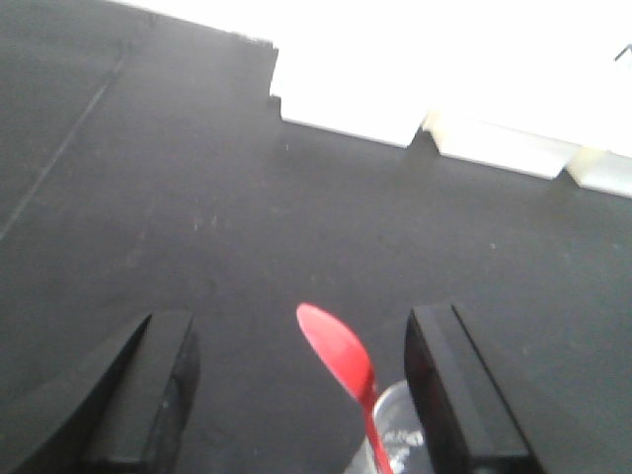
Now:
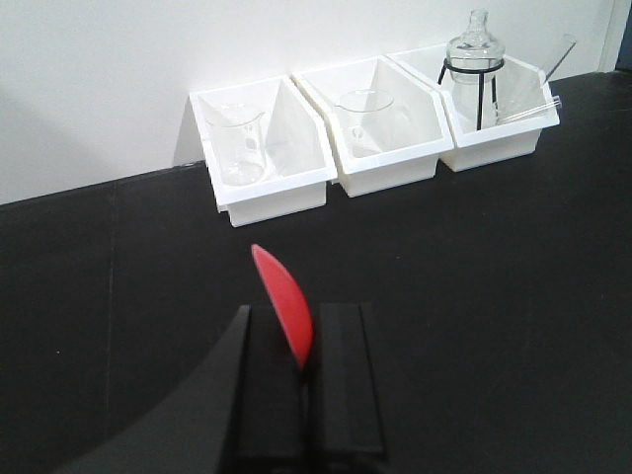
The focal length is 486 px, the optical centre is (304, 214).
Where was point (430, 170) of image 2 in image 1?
[551, 168]
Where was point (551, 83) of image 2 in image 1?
out of view
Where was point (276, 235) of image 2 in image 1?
[335, 152]
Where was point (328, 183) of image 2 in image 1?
[416, 128]
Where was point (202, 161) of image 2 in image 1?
[269, 43]
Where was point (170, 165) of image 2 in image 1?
[228, 29]
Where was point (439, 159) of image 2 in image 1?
[566, 165]
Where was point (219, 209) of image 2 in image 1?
[271, 93]
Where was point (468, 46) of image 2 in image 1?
out of view
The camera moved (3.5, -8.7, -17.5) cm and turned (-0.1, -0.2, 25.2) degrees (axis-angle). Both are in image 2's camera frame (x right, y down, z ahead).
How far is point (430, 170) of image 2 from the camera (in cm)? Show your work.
Same point in image 1: (551, 168)
Lens distortion: small
Without the rotation = (551, 168) rotated by (0.1, 0.2, -25.2) degrees = (510, 66)
Shift in y = 66 − 170 = -104 px
Pixels from centre = 66 − 214 = -148 px
Depth = (focal length × move down − pixels from centre × move ahead) ÷ shift = (486 × (-8.7) − (-148) × (-17.5)) ÷ (-104) = (-4228.2 − 2590) ÷ (-104) = -6818.2 ÷ (-104) = 65.6 cm
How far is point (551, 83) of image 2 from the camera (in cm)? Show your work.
Same point in image 1: out of view, so can't triangulate
Depth by eye ≈ 89.1 cm
